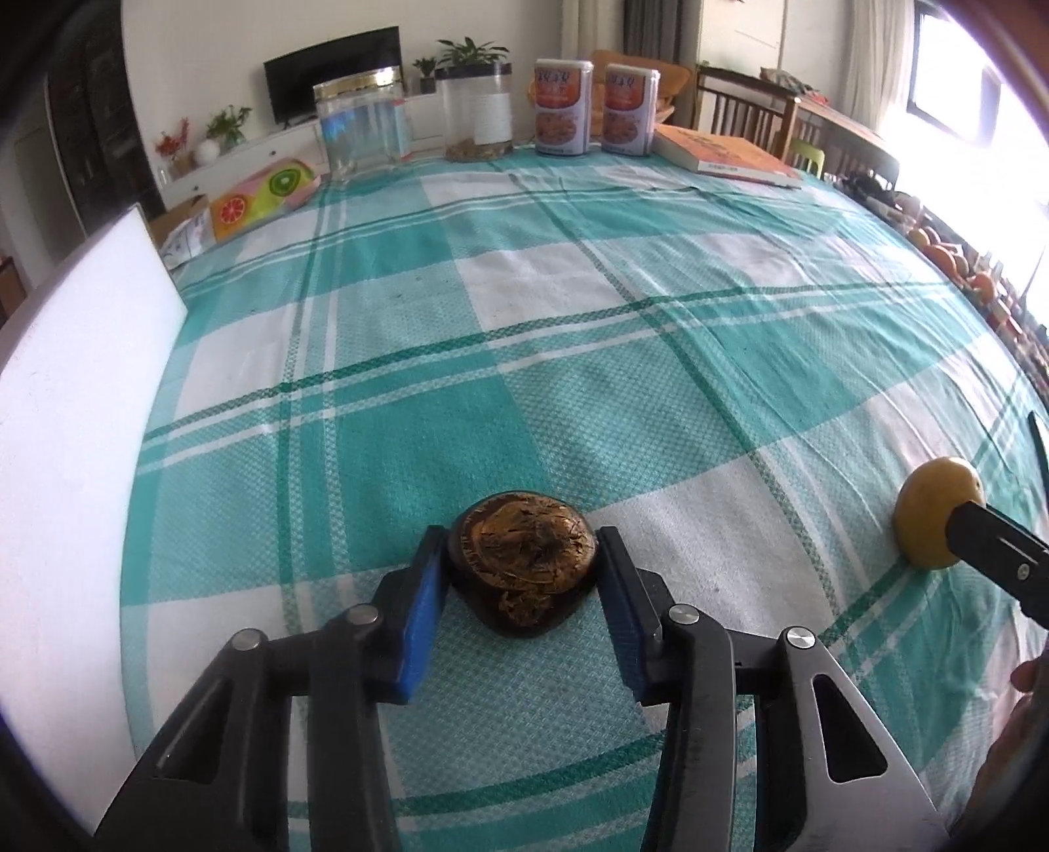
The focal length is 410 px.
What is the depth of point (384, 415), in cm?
15.7
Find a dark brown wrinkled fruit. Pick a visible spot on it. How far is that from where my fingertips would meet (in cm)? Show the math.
Where the fingertips would meet: at (518, 538), depth: about 13.1 cm
Dark brown wrinkled fruit: at (522, 551), depth: about 10.0 cm
Forward = object depth - fingertip depth = 10.0 - 13.1 = -3.1 cm
Right of the fingertips: about 0.1 cm
Down from the fingertips: about -0.5 cm
Distance = sqrt(forward^2 + right^2 + down^2) = sqrt((-3.1)^2 + 0.1^2 + (-0.5)^2) = 3.1 cm
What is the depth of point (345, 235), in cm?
26.3
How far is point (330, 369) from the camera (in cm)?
17.4
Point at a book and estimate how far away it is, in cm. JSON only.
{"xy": [733, 158], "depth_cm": 36.8}
